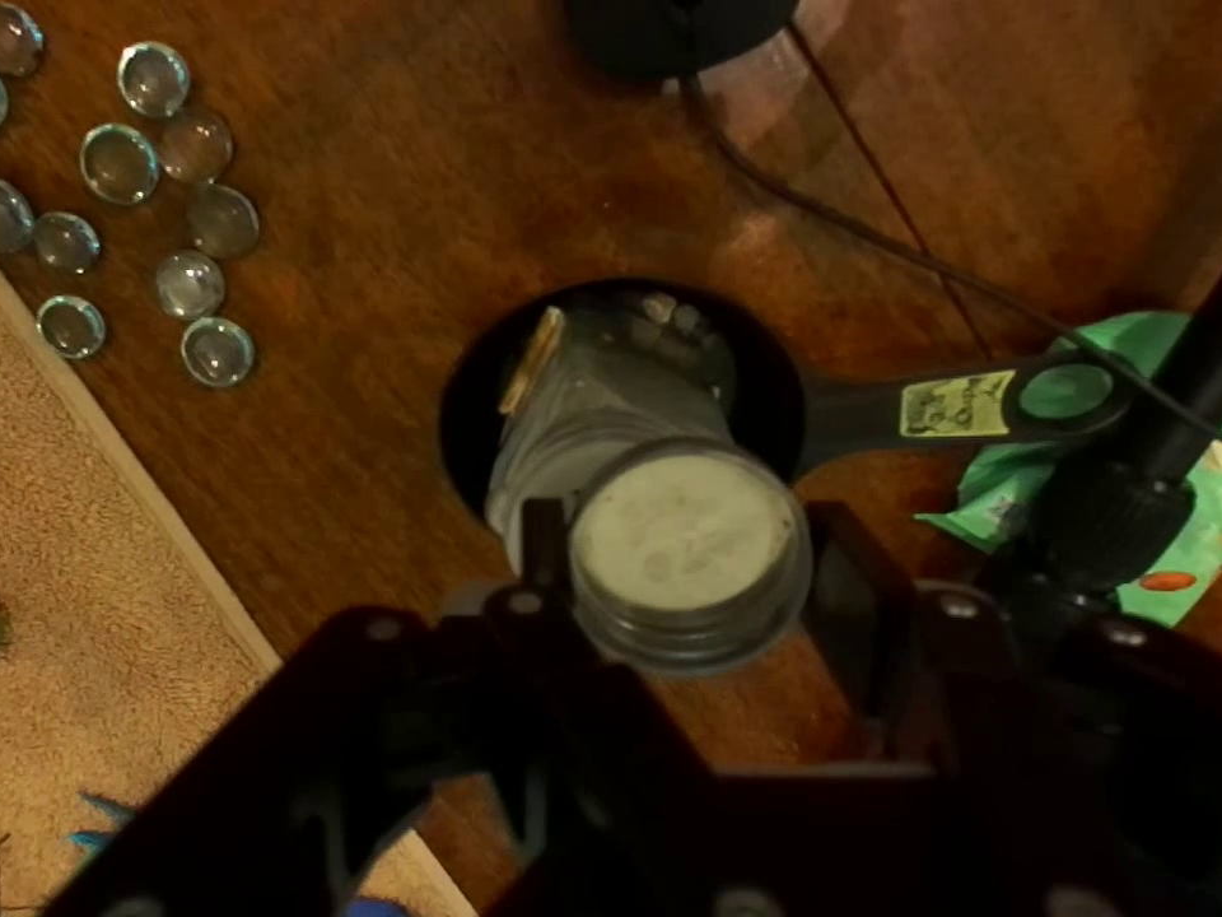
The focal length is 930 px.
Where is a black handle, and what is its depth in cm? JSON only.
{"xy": [941, 409], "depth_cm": 23.1}
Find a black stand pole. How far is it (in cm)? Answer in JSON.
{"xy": [1110, 511], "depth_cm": 23.4}
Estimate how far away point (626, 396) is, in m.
0.198
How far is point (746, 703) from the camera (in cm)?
31.4
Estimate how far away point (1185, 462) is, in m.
0.227
